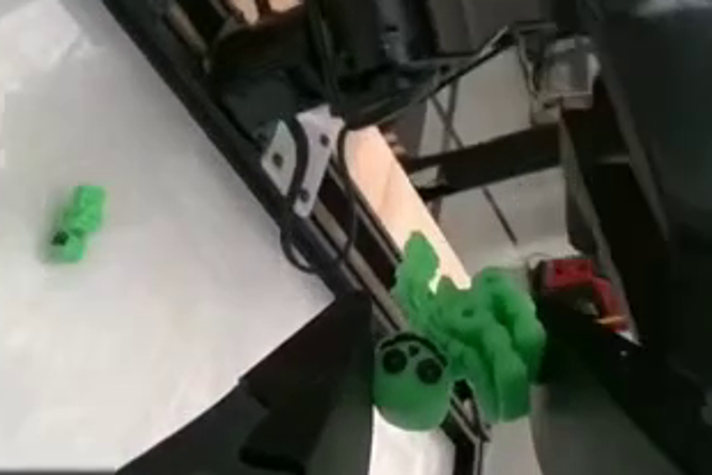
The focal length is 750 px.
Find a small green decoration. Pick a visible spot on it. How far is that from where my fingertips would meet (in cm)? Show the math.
Where the fingertips would meet: pixel (456, 324), depth ≈ 10.9 cm
Small green decoration: pixel (79, 221), depth ≈ 32.0 cm
Forward = object depth - fingertip depth = 32.0 - 10.9 = 21.1 cm
Right of the fingertips ≈ -14.2 cm
Down from the fingertips ≈ -0.8 cm
Distance = √(forward² + right² + down²) = √(21.1² + (-14.2)² + (-0.8)²) = 25.4 cm
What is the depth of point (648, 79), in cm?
11.5
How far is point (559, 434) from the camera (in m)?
0.087
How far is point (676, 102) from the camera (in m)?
0.115
